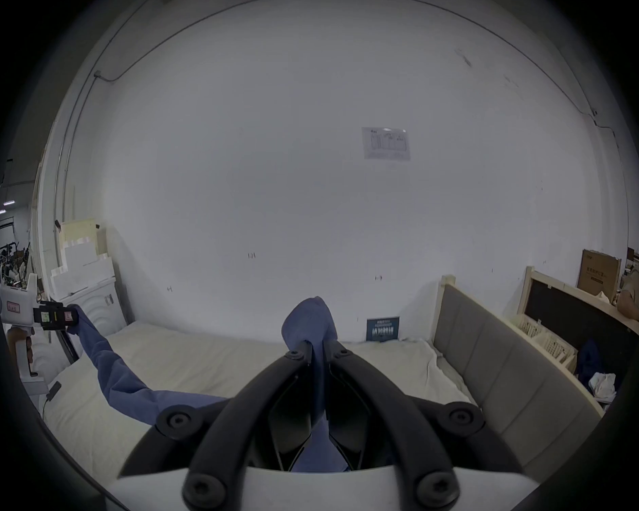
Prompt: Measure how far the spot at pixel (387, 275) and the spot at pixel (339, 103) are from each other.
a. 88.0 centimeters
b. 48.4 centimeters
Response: a.

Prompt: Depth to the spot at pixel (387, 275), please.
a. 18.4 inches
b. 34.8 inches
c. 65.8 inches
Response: b.

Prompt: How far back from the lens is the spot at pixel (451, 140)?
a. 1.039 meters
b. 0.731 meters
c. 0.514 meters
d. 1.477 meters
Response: b.

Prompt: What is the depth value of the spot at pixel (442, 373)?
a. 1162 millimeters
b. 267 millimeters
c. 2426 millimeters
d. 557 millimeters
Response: d.

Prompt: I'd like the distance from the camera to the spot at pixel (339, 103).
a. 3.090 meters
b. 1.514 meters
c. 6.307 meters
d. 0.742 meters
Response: d.

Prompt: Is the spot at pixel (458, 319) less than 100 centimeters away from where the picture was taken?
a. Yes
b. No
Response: a.

